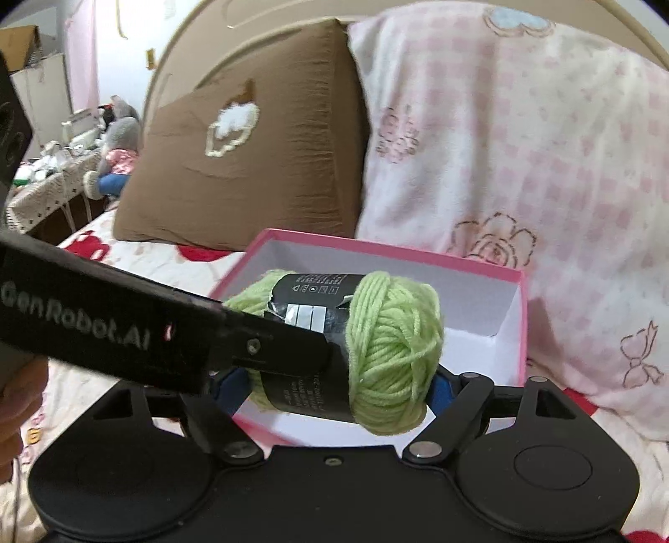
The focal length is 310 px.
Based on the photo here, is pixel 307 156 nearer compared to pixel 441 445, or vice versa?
pixel 441 445

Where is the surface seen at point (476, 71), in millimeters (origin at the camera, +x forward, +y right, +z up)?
(227, 140, 215)

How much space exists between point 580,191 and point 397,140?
20.8 centimetres

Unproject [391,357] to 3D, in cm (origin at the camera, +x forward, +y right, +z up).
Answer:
(10.4, 2.0, -2.3)

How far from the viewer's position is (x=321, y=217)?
417 millimetres

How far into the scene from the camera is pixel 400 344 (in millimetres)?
105

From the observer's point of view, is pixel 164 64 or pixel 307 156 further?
pixel 164 64

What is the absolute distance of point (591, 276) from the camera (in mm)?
231

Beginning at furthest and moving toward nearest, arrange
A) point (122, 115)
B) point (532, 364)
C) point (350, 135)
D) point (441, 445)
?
1. point (122, 115)
2. point (350, 135)
3. point (532, 364)
4. point (441, 445)

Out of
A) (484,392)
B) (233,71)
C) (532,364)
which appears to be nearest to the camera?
(484,392)

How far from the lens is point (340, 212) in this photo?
1.367 ft

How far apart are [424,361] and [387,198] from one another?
298 millimetres

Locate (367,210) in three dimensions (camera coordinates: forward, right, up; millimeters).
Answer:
(407, 45, 107)

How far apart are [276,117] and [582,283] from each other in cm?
42.5

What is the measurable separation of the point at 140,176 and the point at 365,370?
70.7 centimetres

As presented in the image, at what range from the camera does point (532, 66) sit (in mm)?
190

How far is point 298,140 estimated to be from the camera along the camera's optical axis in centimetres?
38.1

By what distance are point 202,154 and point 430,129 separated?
0.394 m

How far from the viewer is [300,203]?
41.4 centimetres

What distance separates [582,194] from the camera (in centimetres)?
21.5

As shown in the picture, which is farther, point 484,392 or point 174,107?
point 174,107

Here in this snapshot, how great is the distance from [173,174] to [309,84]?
0.327m

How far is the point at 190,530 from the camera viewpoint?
3.5 centimetres
